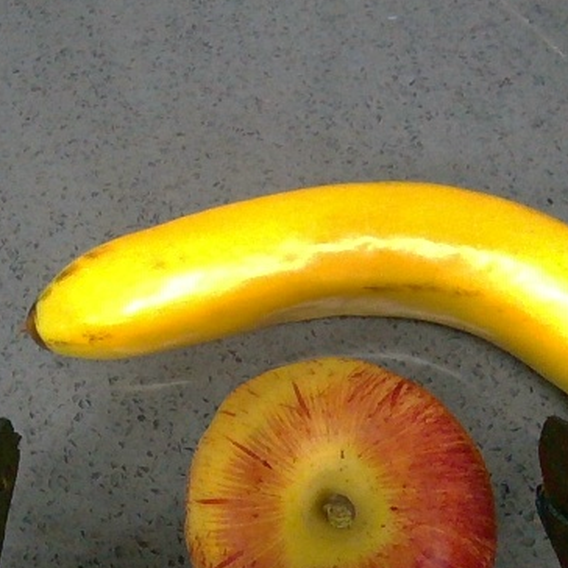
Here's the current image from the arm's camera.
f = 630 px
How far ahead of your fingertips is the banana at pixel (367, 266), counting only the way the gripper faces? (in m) 0.077 metres
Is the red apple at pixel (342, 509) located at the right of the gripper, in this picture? Yep
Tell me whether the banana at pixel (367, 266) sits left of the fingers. Nope
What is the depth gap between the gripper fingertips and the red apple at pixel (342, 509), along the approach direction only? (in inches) 0.3 inches
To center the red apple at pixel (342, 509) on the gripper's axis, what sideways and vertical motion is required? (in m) Right 0.017 metres, then down 0.028 metres
